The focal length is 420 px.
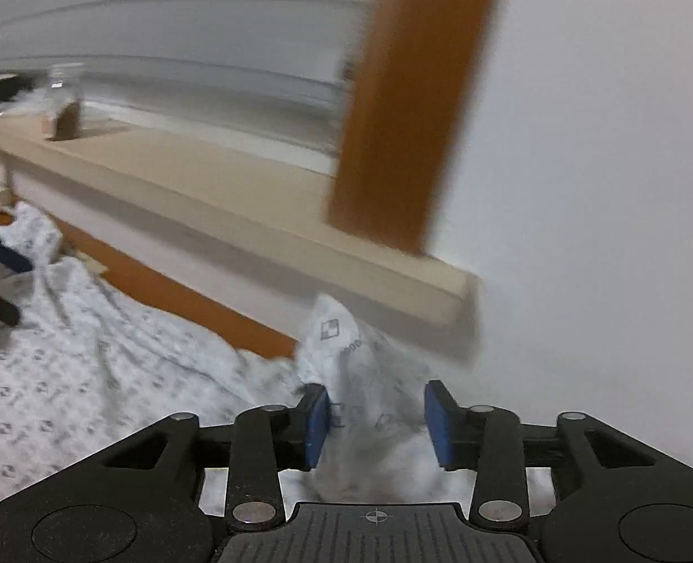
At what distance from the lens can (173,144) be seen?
39.1 cm

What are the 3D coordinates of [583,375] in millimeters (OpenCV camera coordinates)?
(168, 67, 257)

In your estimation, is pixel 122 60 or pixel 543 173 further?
pixel 122 60

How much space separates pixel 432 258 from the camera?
26.3 centimetres

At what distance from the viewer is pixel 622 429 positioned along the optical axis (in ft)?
0.848

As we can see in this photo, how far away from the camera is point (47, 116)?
351mm

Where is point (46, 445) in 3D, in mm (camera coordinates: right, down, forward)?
(-182, 96, 188)

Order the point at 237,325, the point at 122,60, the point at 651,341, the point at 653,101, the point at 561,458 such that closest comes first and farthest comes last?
the point at 561,458
the point at 653,101
the point at 651,341
the point at 237,325
the point at 122,60

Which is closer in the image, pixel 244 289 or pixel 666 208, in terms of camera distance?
pixel 666 208

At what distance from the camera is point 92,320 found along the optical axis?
28.9cm

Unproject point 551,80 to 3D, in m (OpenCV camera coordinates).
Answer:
(0.117, -0.119, 0.201)

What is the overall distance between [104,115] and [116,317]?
0.308 metres

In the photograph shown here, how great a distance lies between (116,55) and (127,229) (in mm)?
238

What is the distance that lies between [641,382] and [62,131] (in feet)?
1.950

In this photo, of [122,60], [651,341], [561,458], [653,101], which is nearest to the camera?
[561,458]

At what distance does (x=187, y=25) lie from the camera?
36.3 cm

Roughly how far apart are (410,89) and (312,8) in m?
0.169

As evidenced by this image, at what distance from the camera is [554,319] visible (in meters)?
0.252

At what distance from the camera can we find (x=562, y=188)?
0.220 meters

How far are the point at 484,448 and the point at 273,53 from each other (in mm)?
372

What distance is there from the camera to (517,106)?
0.214 meters

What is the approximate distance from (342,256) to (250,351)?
0.338ft

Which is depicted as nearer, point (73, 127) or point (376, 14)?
point (376, 14)
